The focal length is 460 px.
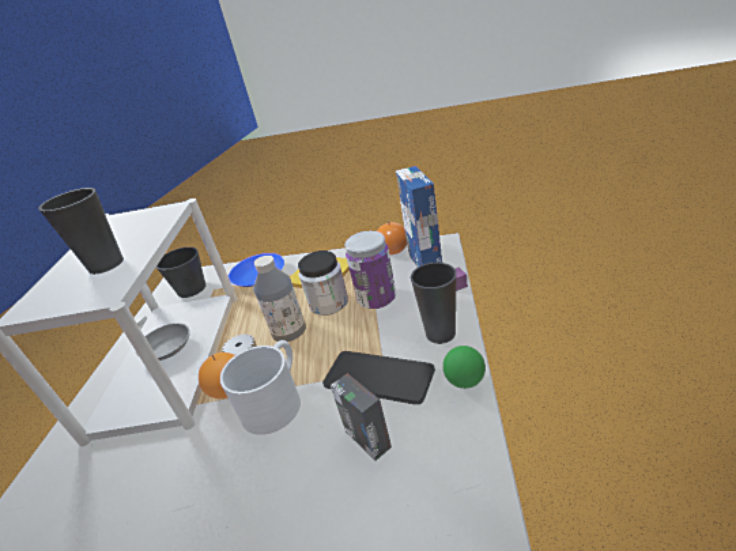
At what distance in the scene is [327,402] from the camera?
64.6 cm

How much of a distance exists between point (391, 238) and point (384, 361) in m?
0.297

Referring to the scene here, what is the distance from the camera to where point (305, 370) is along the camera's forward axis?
70.6cm

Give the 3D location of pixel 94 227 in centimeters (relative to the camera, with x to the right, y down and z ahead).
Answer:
(-34.4, -6.0, 59.1)

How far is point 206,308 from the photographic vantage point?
0.874 m

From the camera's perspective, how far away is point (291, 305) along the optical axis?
2.445ft

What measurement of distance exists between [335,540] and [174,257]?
679 millimetres

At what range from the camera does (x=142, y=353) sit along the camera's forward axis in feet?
1.879

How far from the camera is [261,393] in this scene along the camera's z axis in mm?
582

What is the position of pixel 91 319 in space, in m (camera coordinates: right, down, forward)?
(-0.324, 0.051, 0.552)

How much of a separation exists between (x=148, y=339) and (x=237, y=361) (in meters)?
0.250

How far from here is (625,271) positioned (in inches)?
84.10

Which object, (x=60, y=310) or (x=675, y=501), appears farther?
(x=675, y=501)

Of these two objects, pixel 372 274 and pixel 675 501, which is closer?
pixel 372 274

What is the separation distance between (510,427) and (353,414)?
1202mm

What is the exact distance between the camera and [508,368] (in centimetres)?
178.4

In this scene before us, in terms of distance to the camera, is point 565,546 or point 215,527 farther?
point 565,546
